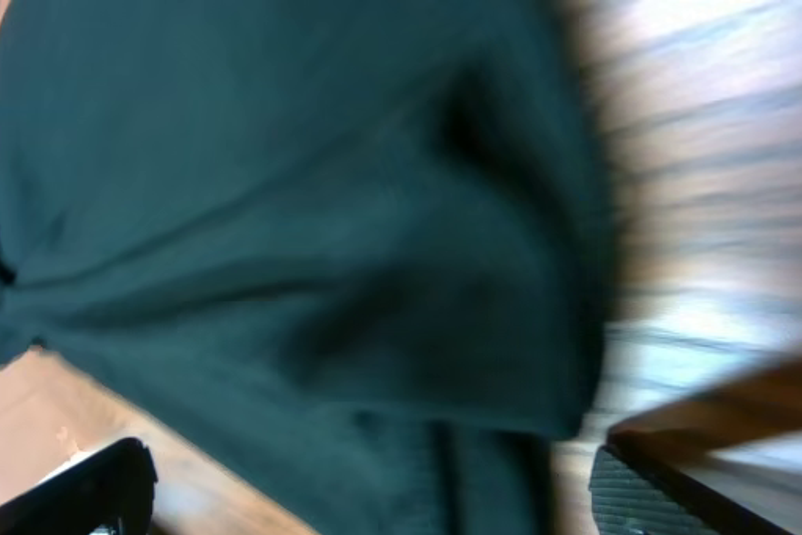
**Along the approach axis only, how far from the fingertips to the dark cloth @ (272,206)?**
Approx. 4.9 cm

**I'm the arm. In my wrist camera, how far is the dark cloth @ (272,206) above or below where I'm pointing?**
Up: 3.6 cm

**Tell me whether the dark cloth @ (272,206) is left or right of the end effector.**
Left

